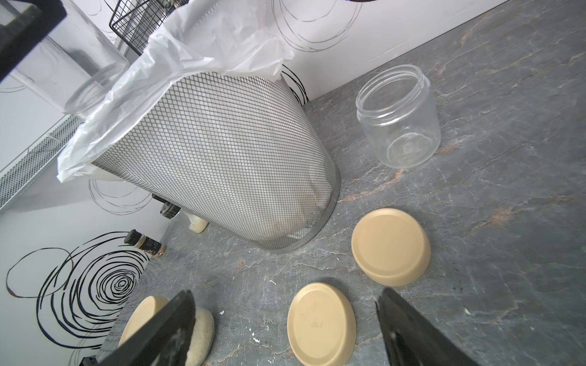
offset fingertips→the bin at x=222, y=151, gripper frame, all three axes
7.0 cm to the left, 1.9 cm up and 14.1 cm forward
